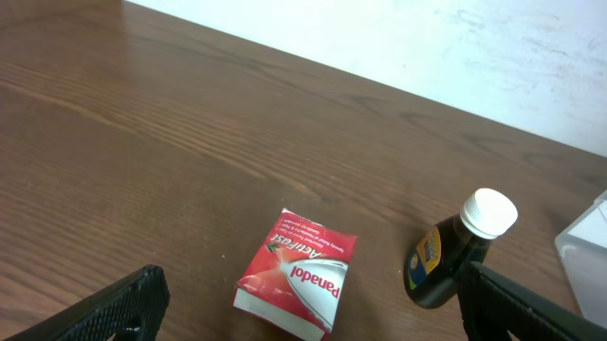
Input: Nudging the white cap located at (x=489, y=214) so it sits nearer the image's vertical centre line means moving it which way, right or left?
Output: Left
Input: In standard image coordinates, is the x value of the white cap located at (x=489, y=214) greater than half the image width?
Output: Yes
